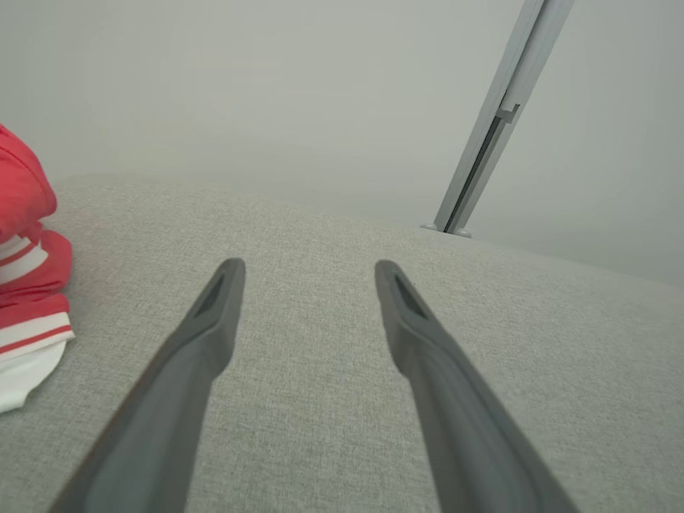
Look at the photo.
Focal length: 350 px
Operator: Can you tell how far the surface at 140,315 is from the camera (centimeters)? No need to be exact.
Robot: 23
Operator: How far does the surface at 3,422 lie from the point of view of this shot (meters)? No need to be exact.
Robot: 0.16
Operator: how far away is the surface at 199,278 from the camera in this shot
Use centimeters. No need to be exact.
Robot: 27
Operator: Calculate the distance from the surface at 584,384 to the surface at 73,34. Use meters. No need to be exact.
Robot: 0.87
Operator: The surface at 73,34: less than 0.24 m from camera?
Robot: nope
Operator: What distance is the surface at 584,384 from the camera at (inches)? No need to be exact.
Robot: 10
